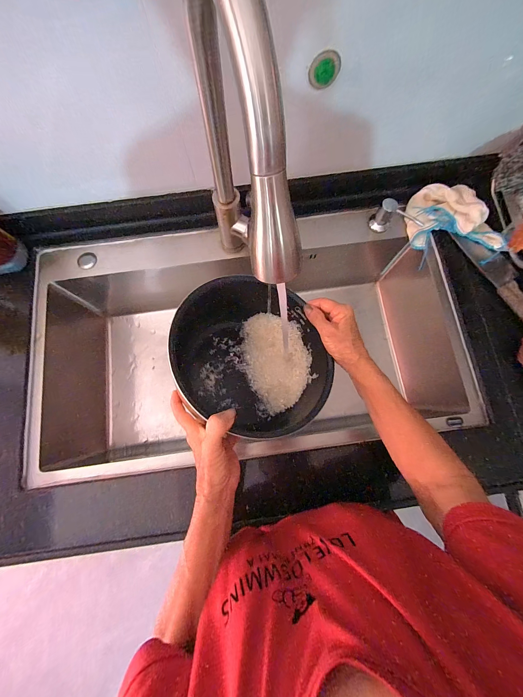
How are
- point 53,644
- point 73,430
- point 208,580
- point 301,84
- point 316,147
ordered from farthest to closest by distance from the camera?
point 53,644
point 73,430
point 316,147
point 301,84
point 208,580

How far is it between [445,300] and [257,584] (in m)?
0.54

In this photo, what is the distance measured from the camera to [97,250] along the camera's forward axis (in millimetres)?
551

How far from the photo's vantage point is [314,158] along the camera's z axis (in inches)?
17.52

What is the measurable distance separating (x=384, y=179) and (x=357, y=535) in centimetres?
60.9

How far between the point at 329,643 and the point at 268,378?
31.7 cm

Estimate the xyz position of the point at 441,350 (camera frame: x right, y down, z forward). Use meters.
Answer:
(0.352, 0.004, 0.523)

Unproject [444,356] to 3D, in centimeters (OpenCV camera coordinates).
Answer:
(35.3, 1.5, 51.7)

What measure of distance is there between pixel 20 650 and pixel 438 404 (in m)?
1.84

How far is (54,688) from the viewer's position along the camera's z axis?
3.669 feet

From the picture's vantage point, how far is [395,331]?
2.167 ft

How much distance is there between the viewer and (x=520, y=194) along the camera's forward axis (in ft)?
1.48

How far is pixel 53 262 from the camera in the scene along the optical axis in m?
0.55

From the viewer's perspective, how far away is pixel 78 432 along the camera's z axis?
22.11 inches

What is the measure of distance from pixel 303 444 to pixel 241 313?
13.02 inches

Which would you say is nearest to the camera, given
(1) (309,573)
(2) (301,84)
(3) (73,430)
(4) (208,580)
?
(1) (309,573)

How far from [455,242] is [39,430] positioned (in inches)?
33.58

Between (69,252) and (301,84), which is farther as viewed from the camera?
(69,252)

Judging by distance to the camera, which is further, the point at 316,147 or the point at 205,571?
the point at 316,147

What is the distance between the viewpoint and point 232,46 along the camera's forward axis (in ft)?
0.52

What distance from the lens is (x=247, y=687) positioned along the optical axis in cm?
18.1

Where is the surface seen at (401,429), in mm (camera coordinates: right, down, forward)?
(182, 106, 351)

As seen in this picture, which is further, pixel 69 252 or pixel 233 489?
pixel 69 252
